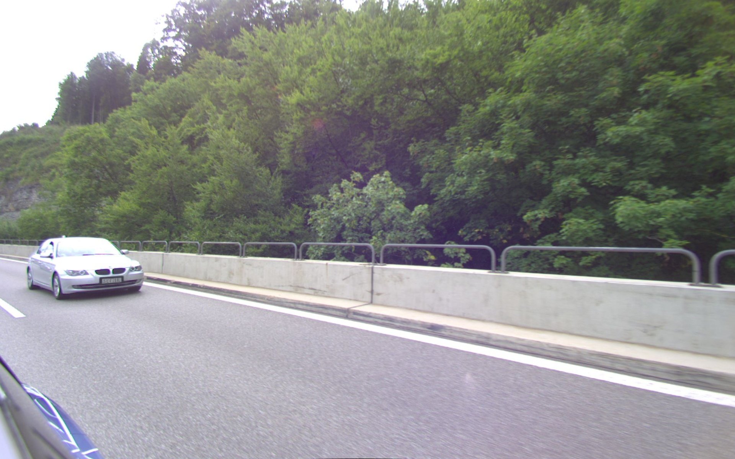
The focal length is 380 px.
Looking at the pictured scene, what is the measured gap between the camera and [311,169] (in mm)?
18007

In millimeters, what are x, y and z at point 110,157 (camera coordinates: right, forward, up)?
(-23596, 35855, 6451)

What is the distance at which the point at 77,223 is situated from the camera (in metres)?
35.4

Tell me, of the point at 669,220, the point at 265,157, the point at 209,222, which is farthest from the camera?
the point at 265,157

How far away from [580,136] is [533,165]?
1744 mm

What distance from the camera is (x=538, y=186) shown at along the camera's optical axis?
965 centimetres

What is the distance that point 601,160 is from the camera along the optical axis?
23.9 feet

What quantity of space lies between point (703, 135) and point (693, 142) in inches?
6.6

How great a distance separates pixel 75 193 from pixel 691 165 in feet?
146

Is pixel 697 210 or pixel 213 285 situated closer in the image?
pixel 697 210

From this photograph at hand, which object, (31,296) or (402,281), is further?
(31,296)

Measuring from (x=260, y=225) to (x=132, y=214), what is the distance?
14683 mm

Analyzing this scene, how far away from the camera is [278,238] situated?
13.6m

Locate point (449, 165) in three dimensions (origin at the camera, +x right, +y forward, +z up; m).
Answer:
(2.53, 10.94, 1.76)

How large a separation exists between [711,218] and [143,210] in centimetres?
2540

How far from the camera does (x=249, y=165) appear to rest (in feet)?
52.9

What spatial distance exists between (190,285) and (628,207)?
1054 cm

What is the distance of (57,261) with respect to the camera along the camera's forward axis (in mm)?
10302

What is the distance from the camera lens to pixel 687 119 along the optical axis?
6879 mm

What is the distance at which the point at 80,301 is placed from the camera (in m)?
8.76

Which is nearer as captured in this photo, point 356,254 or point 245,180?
point 356,254

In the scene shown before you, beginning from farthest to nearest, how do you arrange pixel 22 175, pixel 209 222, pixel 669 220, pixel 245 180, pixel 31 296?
pixel 22 175
pixel 209 222
pixel 245 180
pixel 31 296
pixel 669 220

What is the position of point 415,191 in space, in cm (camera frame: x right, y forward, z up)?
(172, 1231, 116)
